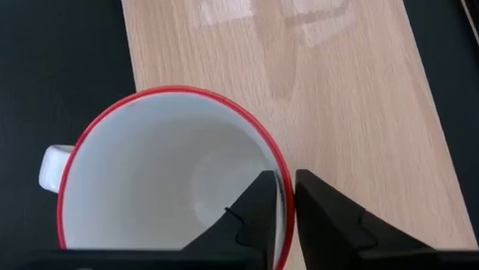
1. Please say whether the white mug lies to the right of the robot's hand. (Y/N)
N
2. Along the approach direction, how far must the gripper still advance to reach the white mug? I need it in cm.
2.6 centimetres
